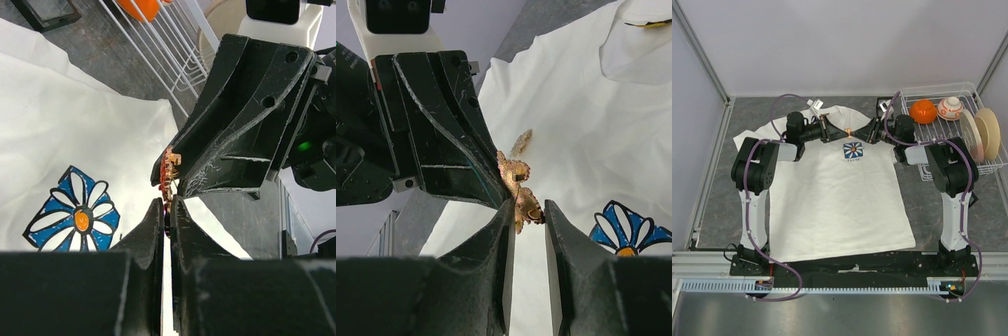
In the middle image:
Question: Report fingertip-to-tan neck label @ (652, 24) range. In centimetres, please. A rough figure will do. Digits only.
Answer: 23

